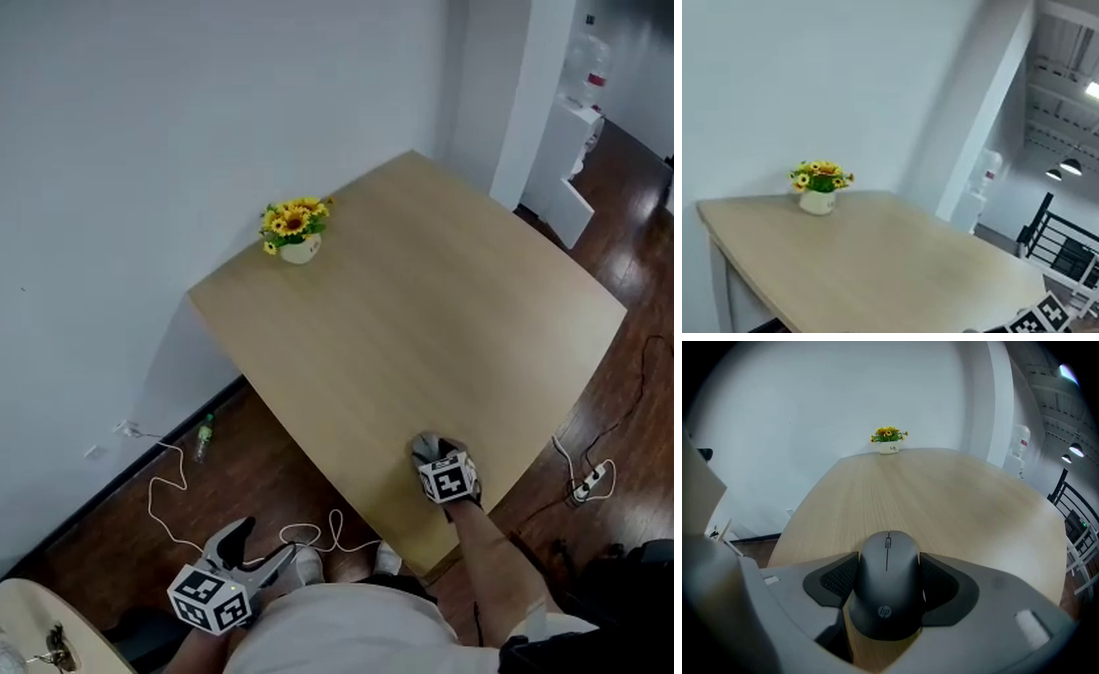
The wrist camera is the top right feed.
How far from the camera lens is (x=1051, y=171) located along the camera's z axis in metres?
3.717

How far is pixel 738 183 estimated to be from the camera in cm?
69.9

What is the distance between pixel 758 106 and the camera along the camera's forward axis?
68.7 cm

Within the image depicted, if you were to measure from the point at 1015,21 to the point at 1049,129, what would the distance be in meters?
3.331

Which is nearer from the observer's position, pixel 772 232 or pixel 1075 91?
pixel 772 232

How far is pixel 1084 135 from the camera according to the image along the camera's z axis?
139.78 inches

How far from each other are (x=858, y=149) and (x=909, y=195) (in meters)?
0.716

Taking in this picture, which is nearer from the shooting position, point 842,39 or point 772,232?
point 772,232

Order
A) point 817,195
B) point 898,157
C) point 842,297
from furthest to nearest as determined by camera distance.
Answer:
point 898,157 → point 817,195 → point 842,297

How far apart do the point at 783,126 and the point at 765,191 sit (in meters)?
0.223

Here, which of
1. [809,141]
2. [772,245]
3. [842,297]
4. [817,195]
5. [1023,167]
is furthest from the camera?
[1023,167]

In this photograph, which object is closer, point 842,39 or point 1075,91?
point 842,39

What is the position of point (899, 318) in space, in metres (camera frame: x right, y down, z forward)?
(0.005, 0.302, 0.395)

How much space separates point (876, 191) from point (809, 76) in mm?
721

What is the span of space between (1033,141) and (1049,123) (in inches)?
20.47

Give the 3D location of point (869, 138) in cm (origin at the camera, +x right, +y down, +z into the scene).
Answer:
(-10.2, -13.4, 114.5)

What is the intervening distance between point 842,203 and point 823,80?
1.520ft

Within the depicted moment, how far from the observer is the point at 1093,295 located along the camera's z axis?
209.5cm

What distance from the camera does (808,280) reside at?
440 mm

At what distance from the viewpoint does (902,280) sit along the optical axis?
1.761 feet

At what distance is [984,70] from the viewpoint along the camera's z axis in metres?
1.529

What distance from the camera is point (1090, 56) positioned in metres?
2.207

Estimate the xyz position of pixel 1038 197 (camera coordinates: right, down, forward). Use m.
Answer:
(2.822, 0.482, 3.773)
